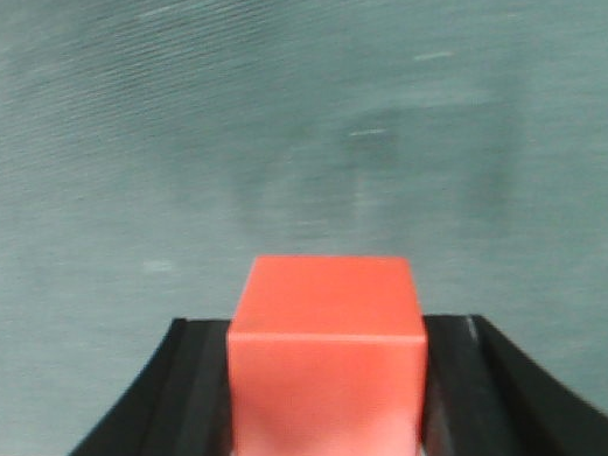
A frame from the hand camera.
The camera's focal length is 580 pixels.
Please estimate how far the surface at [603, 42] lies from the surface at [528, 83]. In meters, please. about 0.023 m
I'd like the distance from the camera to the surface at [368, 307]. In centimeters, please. about 10.6 cm
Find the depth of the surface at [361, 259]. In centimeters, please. about 12.5 cm
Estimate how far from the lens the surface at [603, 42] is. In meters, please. about 0.158 m
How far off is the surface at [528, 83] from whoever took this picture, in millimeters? about 162 mm
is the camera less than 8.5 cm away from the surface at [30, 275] no
